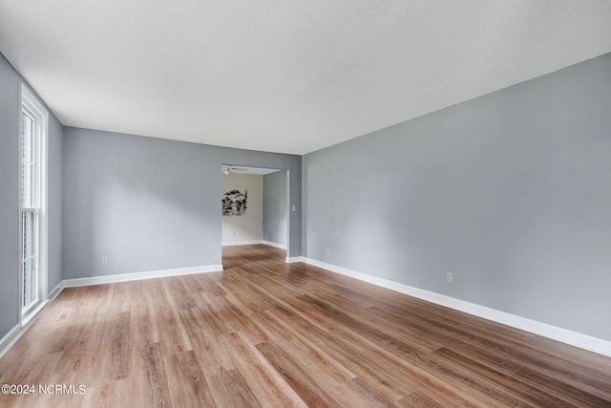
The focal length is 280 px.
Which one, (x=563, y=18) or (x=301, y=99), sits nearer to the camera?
(x=563, y=18)

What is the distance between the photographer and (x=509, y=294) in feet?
9.43

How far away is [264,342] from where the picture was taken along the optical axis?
8.22ft

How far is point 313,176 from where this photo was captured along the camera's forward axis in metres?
6.04

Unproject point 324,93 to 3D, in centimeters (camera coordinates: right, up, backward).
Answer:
(21, 122, -304)

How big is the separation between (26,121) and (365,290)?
15.6 ft

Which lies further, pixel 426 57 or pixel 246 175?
pixel 246 175

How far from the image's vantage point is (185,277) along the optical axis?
4832 millimetres

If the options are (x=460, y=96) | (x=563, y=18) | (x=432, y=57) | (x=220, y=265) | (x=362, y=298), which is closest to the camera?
(x=563, y=18)

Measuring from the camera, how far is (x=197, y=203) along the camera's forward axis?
5.21m

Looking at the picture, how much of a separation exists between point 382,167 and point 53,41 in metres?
3.95

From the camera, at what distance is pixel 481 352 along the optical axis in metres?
2.34

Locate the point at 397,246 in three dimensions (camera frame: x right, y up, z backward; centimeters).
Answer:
(137, -62, -409)

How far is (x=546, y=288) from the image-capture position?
2.62 metres

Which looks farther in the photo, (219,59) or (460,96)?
(460,96)

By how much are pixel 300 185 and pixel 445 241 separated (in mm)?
3587

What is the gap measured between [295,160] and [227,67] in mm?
3930

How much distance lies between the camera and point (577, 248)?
8.05 ft

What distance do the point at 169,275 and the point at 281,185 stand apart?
14.7ft

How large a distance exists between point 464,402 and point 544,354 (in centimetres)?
115

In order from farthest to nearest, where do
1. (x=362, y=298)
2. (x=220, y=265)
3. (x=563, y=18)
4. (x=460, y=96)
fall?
(x=220, y=265)
(x=362, y=298)
(x=460, y=96)
(x=563, y=18)

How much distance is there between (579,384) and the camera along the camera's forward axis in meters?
1.91

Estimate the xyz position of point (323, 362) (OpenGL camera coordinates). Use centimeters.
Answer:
(14, -125, -218)
